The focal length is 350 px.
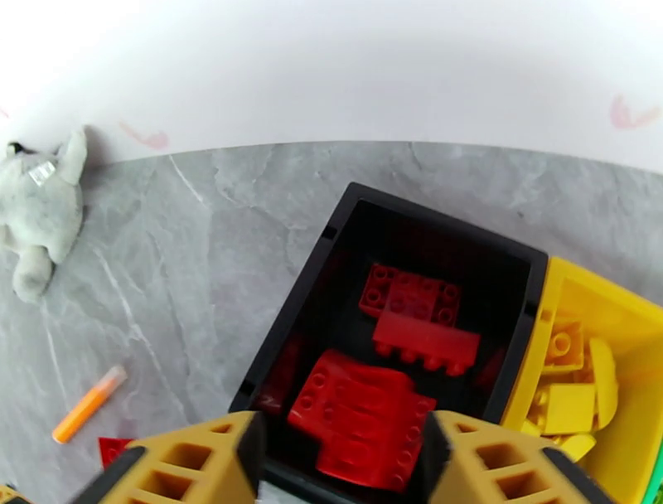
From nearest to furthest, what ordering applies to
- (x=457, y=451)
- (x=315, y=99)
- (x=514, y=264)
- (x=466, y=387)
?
(x=457, y=451) < (x=514, y=264) < (x=466, y=387) < (x=315, y=99)

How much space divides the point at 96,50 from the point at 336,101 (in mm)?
231

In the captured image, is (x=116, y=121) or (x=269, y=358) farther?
(x=116, y=121)

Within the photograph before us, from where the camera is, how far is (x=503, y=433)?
0.071m

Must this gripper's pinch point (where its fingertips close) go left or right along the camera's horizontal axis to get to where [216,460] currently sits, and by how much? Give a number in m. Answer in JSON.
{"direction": "left", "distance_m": 0.029}

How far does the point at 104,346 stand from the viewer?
256 mm

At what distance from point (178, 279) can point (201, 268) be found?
2.4 cm

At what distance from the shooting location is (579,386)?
0.544 feet

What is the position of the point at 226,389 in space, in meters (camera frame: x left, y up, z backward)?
(0.082, -0.098, -0.231)

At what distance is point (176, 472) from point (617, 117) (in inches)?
14.63

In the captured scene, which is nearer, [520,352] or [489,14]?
[520,352]

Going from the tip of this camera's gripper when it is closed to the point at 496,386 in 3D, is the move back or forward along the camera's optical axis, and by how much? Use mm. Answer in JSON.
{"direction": "forward", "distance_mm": 50}

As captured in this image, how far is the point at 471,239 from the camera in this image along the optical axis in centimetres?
17.4

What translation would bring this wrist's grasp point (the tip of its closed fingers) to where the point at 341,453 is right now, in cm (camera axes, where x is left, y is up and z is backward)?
(0.2, -5.5, -7.2)

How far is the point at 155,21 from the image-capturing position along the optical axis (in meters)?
0.193

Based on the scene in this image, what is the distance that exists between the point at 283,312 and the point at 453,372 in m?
0.107

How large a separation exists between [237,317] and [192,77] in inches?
8.05

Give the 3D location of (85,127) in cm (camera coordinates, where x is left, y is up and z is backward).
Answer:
(29.3, 14.6, -29.7)

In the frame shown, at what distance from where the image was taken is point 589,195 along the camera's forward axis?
0.257 meters

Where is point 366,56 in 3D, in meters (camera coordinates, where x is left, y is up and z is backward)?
(-0.020, 0.145, -0.227)

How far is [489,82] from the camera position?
0.229 m

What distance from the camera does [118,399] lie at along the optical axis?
9.21 inches

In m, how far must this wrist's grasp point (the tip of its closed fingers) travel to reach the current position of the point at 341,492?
0.104

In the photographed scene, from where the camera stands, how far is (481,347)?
0.701ft

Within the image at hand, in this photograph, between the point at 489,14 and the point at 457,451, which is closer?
the point at 457,451

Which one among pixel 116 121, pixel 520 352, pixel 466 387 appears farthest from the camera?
pixel 116 121

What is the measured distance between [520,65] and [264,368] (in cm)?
26.5
